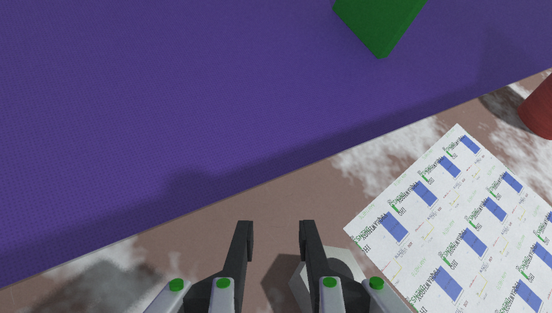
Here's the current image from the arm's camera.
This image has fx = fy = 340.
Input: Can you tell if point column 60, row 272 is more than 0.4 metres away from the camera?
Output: No
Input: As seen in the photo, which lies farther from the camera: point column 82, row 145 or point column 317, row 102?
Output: Point column 317, row 102
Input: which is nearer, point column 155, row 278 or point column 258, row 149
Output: Point column 155, row 278
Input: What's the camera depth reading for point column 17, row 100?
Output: 0.996 metres
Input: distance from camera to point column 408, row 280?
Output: 0.236 metres
